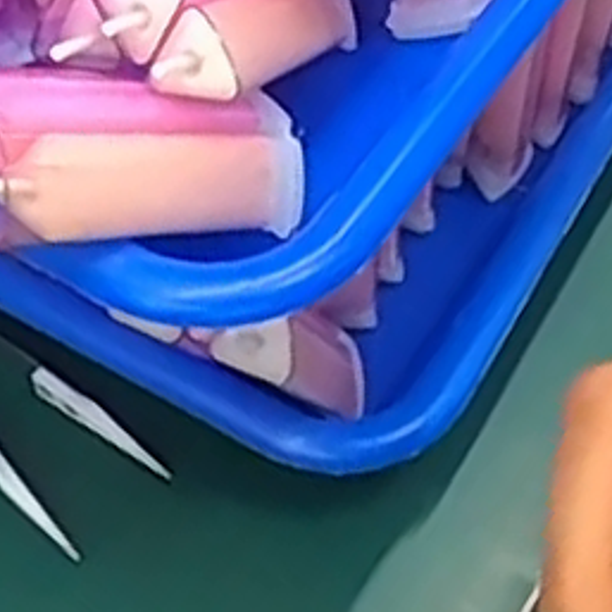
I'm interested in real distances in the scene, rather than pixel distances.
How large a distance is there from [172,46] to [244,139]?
2.3 centimetres

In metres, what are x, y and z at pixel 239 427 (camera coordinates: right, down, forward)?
(-0.014, 0.025, 0.288)

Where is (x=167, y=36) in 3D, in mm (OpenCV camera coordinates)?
(-23, -45, 219)

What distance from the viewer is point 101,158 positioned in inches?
8.24

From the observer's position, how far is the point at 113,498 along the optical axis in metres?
0.304

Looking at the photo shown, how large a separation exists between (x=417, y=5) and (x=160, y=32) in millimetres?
73

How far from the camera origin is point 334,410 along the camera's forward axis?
0.298 meters

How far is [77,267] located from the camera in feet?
0.706

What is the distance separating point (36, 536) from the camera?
0.299 meters

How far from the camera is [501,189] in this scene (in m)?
0.348

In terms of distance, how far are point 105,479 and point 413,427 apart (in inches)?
2.78

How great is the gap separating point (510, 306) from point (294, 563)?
75 millimetres

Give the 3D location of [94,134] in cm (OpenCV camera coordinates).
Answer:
(-3.3, -2.7, 21.0)

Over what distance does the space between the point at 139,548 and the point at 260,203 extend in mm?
98

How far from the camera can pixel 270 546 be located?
30.1 centimetres

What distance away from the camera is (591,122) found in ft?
1.191

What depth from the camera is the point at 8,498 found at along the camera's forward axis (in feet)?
0.995
